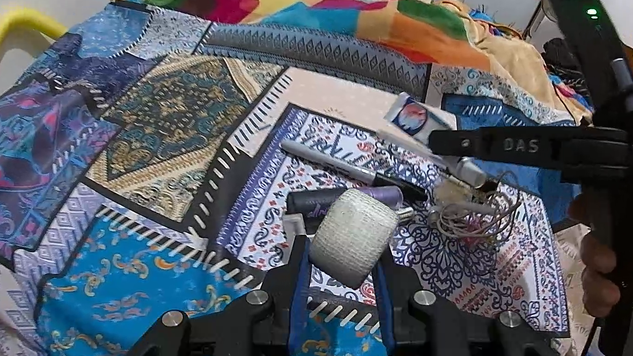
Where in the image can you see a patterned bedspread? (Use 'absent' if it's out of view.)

<166, 115>

